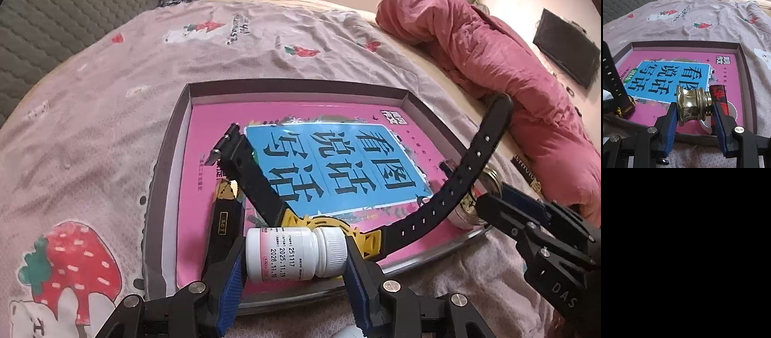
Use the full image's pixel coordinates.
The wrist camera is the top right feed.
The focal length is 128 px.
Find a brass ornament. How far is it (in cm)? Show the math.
Pixel: (694, 103)
Edges: (677, 105), (711, 104)
Size in pixels = sqrt((711 - 677)^2 + (105 - 104)^2) = 34 px
Real size: about 3.1 cm
Distance from the camera = focal length * real size / size in pixels = 128 * 3.1 / 34 = 11.7 cm
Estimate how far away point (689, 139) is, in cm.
13.3
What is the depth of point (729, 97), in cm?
20.0
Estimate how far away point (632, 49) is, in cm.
34.1
